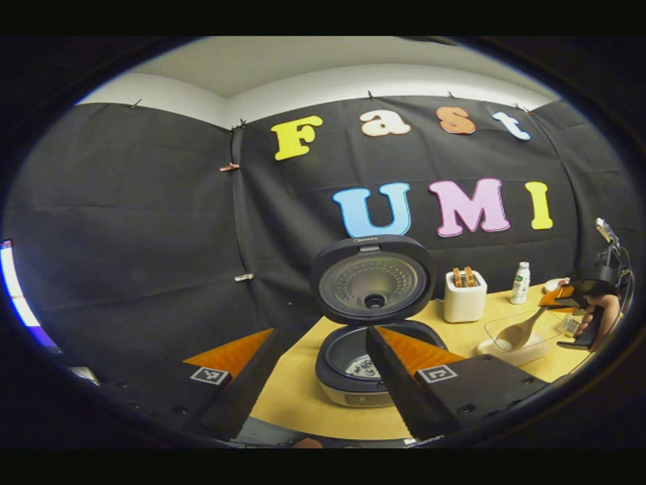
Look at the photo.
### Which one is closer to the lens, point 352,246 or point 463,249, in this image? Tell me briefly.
Looks like point 352,246.

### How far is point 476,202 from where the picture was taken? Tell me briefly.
74.7 centimeters, roughly.

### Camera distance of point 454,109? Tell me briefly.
Around 72.0 centimeters.

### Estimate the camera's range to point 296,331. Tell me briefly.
It's 106.1 centimeters away.

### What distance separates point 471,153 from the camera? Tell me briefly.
Depth: 72.9 centimeters.

